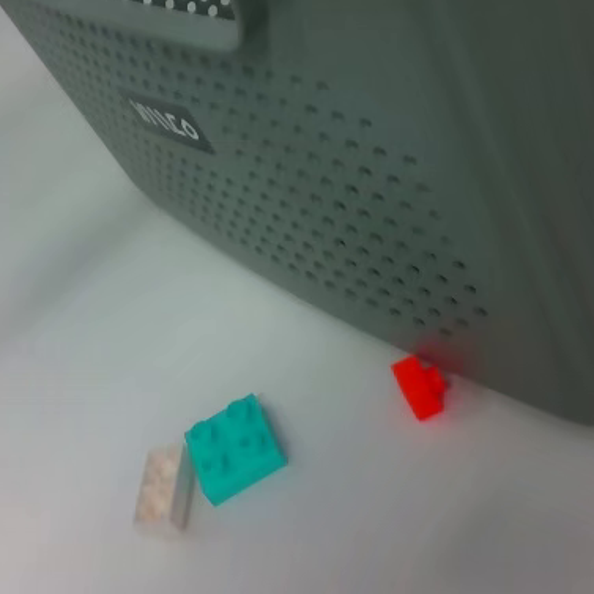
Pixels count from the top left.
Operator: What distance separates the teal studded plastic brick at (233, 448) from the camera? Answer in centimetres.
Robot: 35.3 cm
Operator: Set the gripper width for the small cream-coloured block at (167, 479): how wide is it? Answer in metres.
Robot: 0.020 m
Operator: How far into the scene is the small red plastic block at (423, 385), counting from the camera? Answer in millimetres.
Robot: 329 mm
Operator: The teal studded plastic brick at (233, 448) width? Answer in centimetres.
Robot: 3.1 cm
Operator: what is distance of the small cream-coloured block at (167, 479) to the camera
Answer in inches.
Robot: 14.2 in
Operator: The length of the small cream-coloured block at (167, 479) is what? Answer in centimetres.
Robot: 3.4 cm
